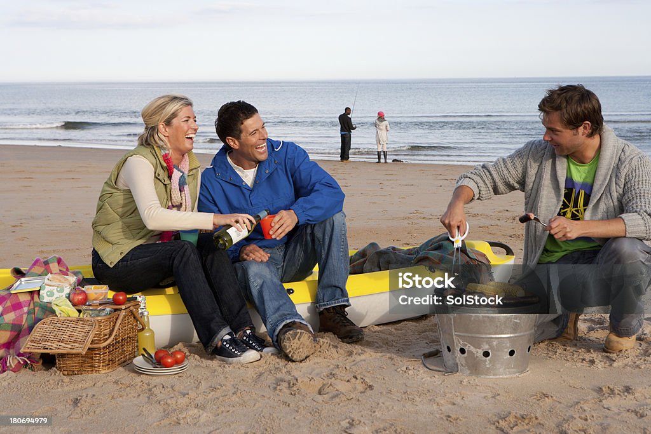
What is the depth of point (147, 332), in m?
3.79
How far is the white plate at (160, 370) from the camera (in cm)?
350.0
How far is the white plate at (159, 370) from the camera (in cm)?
355.3
